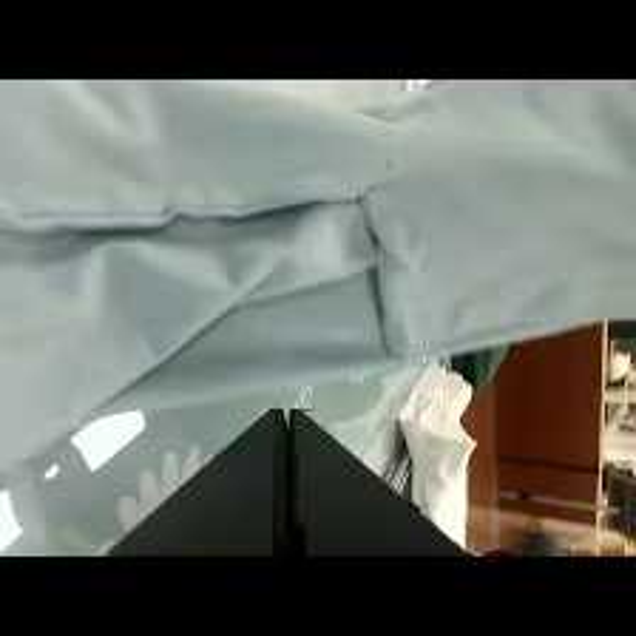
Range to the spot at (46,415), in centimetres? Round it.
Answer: I'd say 29 centimetres.
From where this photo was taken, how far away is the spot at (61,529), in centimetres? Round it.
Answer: I'd say 30 centimetres.
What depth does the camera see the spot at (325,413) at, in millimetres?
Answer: The depth is 541 millimetres.
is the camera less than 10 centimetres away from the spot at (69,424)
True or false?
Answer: false
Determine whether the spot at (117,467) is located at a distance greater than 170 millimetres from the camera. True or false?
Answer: true
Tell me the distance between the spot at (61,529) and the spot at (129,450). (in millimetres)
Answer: Just about 51 millimetres.
